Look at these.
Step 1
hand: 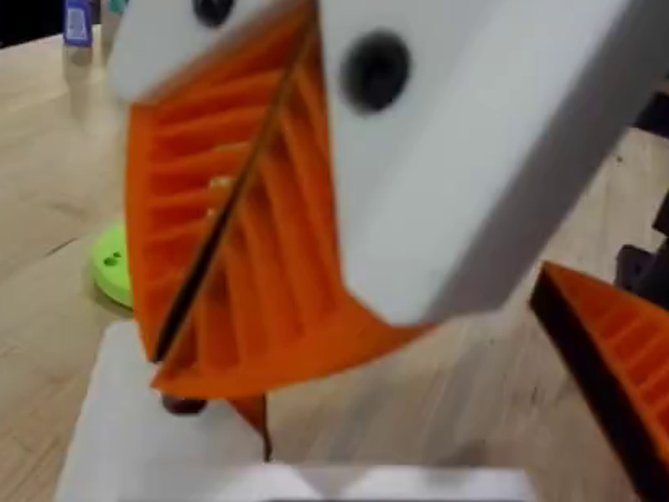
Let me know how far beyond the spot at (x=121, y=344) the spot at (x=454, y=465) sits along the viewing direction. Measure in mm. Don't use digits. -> Two hundred thirty-four millimetres
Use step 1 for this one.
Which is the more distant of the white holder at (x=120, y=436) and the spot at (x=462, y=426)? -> The spot at (x=462, y=426)
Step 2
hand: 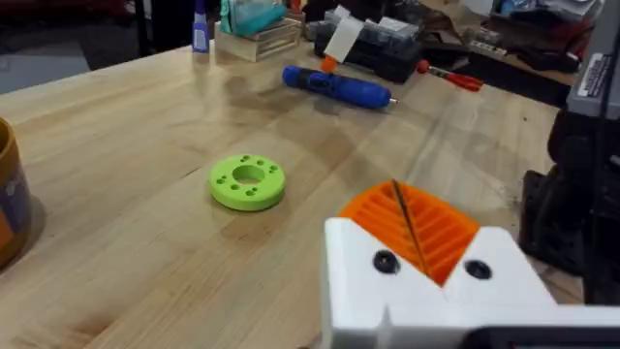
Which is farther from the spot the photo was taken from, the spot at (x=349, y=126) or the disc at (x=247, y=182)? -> The spot at (x=349, y=126)
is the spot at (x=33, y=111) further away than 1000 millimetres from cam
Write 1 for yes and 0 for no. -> 0
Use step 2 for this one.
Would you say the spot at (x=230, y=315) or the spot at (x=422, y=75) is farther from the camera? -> The spot at (x=422, y=75)
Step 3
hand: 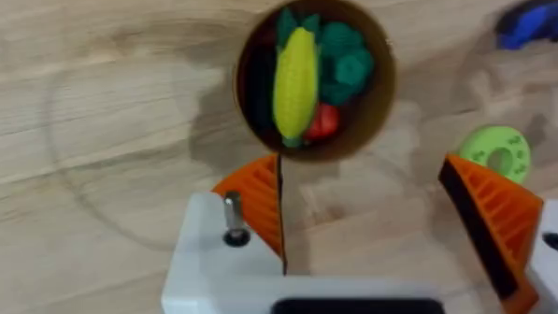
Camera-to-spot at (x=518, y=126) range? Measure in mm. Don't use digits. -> Four hundred thirty-five millimetres
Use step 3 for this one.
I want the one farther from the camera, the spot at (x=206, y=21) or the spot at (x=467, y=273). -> The spot at (x=467, y=273)
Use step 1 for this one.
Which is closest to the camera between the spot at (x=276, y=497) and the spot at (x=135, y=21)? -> The spot at (x=276, y=497)
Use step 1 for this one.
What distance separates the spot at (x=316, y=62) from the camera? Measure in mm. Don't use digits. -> One hundred thirteen millimetres
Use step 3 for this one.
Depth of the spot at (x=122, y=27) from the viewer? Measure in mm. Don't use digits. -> Three hundred twenty-nine millimetres
